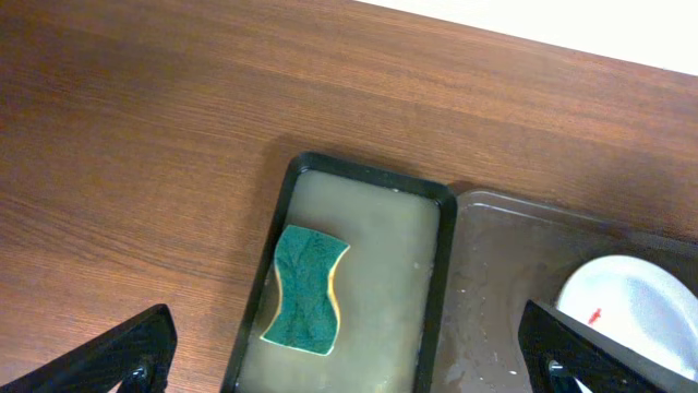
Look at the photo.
- tip-to-green sponge @ (x=303, y=328) offset: Left: 4 cm, then down: 19 cm, then forward: 18 cm.
- the small black tray @ (x=316, y=162) forward distance from tips along the tool axis: 31 cm.
- the small black tray @ (x=316, y=162) side relative to gripper (left/right): Left.
